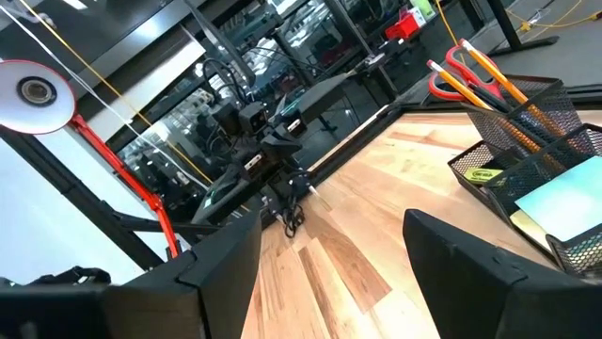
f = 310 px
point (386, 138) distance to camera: 72.3 cm.
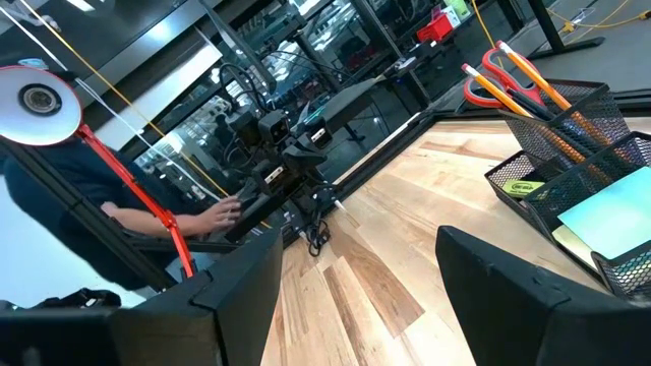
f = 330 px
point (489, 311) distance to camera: 7.7 cm.
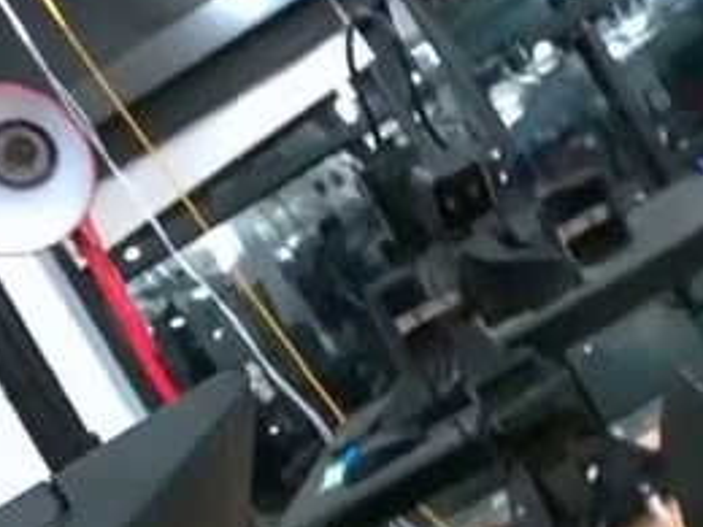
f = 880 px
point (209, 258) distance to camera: 362.9 cm.
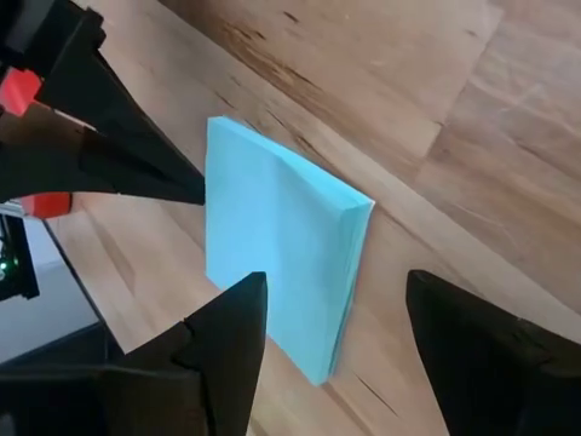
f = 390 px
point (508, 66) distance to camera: 7.7 cm.
